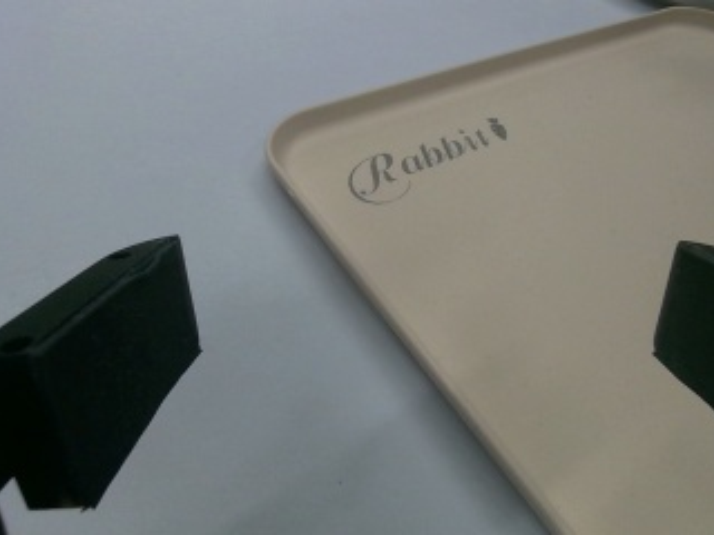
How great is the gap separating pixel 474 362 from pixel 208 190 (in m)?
0.139

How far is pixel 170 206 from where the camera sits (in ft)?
0.707

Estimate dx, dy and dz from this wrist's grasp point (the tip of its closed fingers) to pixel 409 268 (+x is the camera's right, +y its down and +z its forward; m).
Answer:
(0.003, -0.002, 0.084)

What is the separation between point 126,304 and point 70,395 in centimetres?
1.6

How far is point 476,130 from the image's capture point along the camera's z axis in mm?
257

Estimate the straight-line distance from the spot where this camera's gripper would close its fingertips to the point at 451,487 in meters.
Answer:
0.072

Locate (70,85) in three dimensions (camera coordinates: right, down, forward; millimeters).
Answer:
(-155, -99, 273)

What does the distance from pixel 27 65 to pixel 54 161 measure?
95mm

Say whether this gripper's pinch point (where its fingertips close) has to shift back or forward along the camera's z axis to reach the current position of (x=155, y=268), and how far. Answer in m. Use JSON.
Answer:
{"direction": "back", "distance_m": 0.028}

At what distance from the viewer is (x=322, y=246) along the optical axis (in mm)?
204

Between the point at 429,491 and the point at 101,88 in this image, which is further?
the point at 101,88

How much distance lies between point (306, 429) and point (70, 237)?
127 millimetres

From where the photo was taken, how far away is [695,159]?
9.79 inches

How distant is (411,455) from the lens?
0.487 feet

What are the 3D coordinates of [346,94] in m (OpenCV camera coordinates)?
(-0.005, -0.100, 0.280)

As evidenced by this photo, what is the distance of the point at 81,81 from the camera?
0.277 metres

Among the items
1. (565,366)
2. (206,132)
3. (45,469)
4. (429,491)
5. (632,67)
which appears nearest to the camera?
(45,469)

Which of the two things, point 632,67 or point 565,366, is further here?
point 632,67

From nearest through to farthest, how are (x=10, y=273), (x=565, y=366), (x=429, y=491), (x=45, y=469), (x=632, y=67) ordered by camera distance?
(x=45, y=469), (x=429, y=491), (x=565, y=366), (x=10, y=273), (x=632, y=67)

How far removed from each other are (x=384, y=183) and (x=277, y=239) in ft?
0.190

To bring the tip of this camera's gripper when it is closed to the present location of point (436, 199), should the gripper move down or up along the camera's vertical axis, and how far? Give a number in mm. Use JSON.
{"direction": "up", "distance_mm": 33}

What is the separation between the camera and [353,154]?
0.786ft

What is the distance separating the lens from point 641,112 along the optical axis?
0.907 feet

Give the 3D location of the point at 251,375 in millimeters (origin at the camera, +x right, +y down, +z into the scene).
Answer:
(-35, 36, 165)

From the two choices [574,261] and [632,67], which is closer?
[574,261]

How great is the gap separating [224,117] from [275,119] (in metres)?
0.027

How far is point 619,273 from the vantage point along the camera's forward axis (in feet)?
0.641
